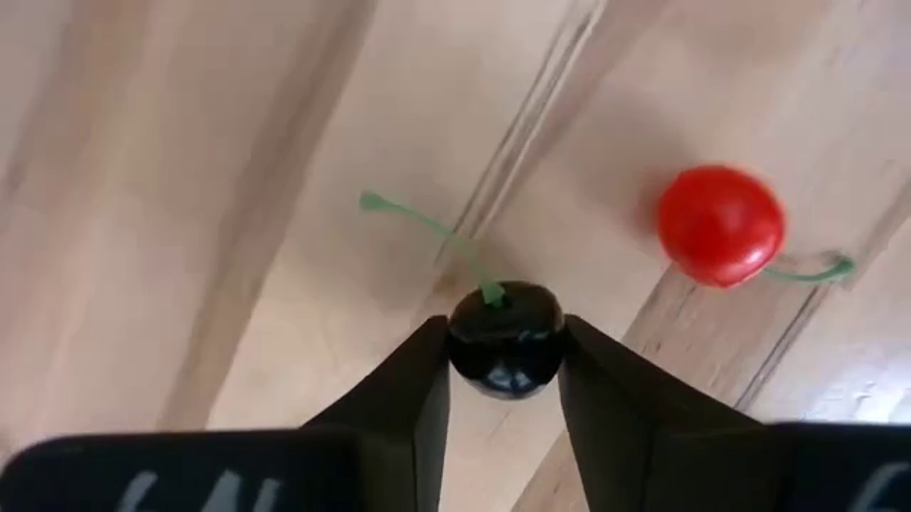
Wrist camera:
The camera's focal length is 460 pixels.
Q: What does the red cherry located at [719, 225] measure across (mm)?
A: Approx. 25 millimetres
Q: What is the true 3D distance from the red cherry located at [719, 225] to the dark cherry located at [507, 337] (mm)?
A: Approx. 48 millimetres
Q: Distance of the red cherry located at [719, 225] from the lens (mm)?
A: Approx. 92 millimetres
